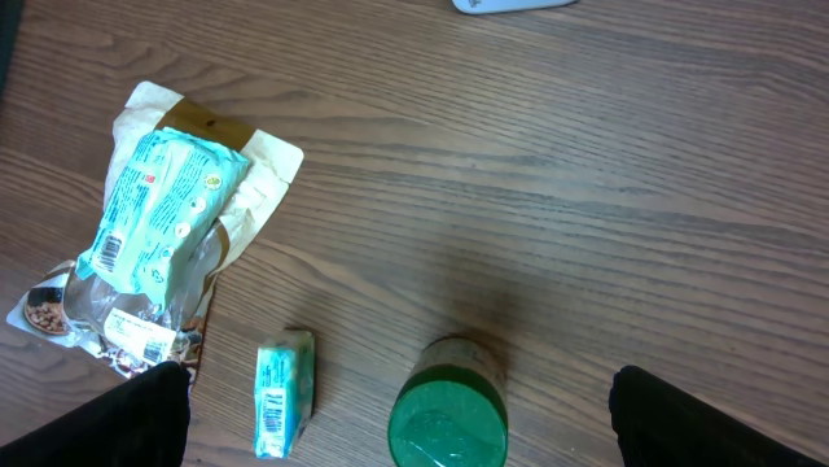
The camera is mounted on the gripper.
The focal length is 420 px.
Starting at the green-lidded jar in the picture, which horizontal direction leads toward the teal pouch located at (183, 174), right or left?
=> Left
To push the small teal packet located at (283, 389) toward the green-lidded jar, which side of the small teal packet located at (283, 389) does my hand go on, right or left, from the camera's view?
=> Left
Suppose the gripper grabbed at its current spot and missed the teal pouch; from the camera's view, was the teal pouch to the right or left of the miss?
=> Left
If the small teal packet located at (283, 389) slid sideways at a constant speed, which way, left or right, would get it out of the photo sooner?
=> Left
